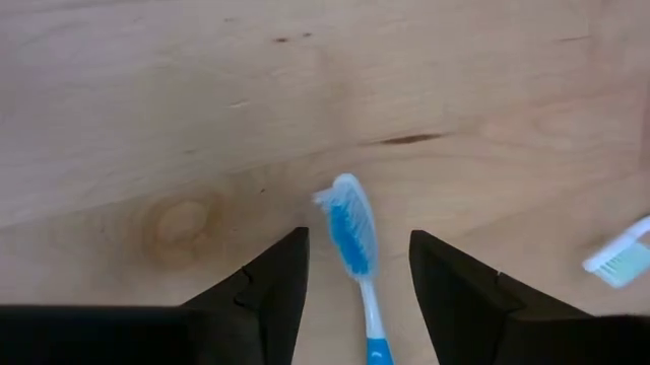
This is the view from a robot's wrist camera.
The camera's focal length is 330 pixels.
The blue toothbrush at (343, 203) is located 0.016 metres from the end effector's fingertips.
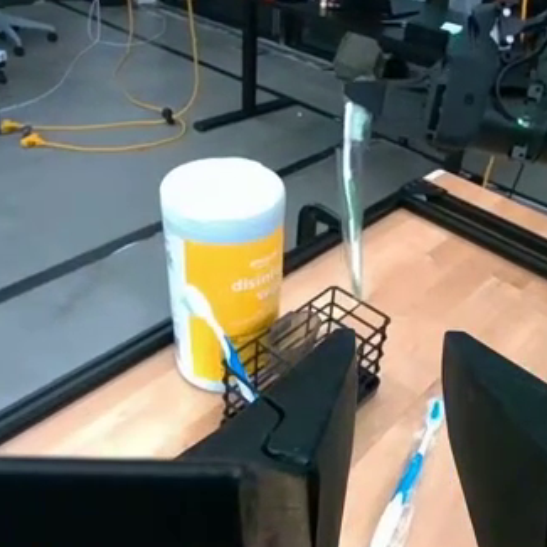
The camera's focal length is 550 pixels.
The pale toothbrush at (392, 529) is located 0.405 metres from the end effector's fingertips.
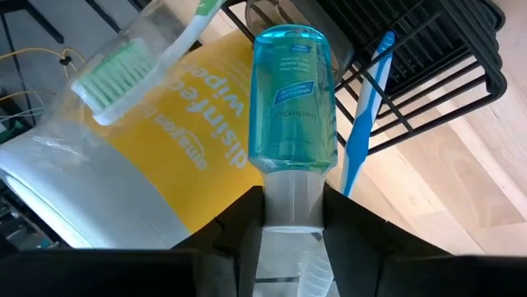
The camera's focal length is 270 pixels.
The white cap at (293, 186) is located 0.019 metres from the end effector's fingertips.
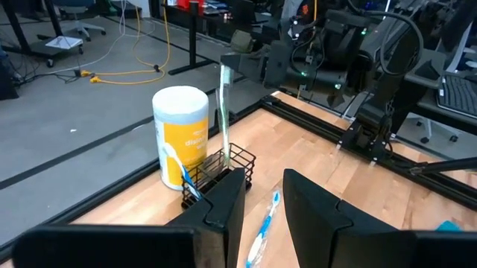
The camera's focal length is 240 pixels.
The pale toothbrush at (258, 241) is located 0.406 metres from the end effector's fingertips.
